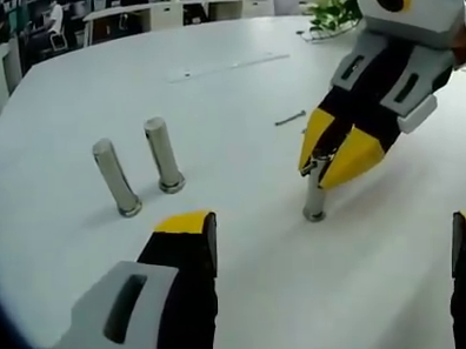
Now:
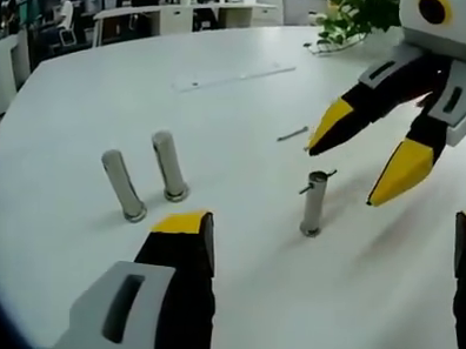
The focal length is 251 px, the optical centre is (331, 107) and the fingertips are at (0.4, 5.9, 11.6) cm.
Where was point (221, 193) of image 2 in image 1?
[218, 180]
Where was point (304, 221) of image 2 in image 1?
[307, 206]
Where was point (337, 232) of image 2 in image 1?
[342, 215]
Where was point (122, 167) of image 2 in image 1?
[114, 159]
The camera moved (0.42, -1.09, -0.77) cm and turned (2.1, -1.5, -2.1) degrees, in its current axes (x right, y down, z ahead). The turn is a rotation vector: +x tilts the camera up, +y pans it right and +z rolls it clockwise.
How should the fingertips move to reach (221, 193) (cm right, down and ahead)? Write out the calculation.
Match in image 1: (218, 180)
Lens distortion: too large to triangulate
Depth by eye ≈ 21.6 cm
Right of the camera ≈ -10.6 cm
Down from the camera ≈ 8.4 cm
From the fingertips = (right, down, depth) − fingertips = (-10.6, 8.4, 21.6) − (0.4, 5.9, 11.6) = (-11.0, 2.5, 10.0) cm
Would the fingertips close on that exact spot? no
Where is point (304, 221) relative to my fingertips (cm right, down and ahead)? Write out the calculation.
Match in image 1: (307, 206)
Lens distortion: too large to triangulate
Depth by eye ≈ 19.1 cm
Right of the camera ≈ -2.2 cm
Down from the camera ≈ 9.5 cm
From the fingertips = (right, down, depth) − fingertips = (-2.2, 9.5, 19.1) − (0.4, 5.9, 11.6) = (-2.6, 3.6, 7.5) cm
Would the fingertips close on that exact spot? no
